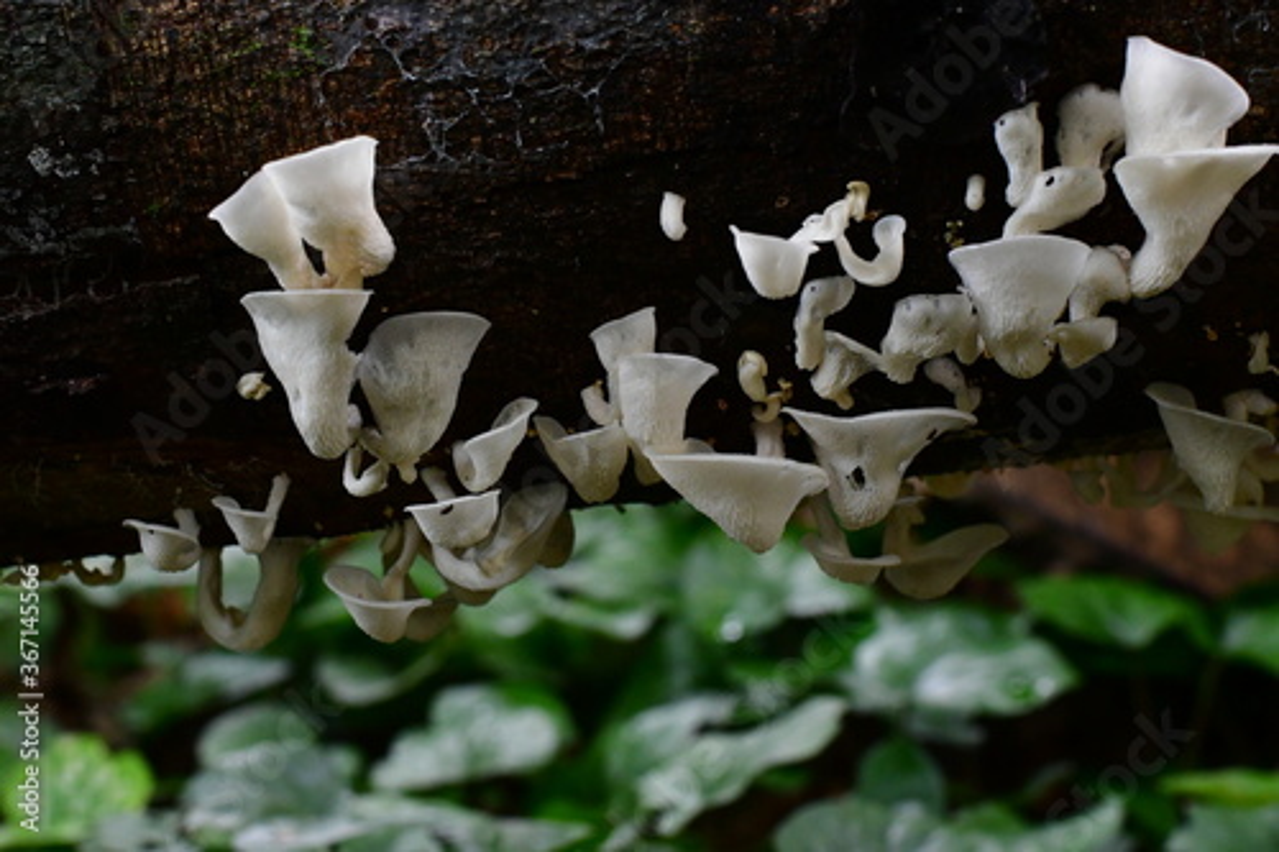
> Measure the straight-line distance from pixel (1160, 267) to the cup-shaped mushroom located at (870, 456). I need it in cm.
5.5 centimetres
> what depth is pixel (431, 336) at
I need it in cm.
33.0 centimetres
> Determine the distance from pixel (617, 264) to pixel (1183, 8). I need it in cm.
9.7 centimetres
> Guess how far the cup-shaped mushroom located at (870, 456) is from the lens. I need it in cm.
34.0 centimetres
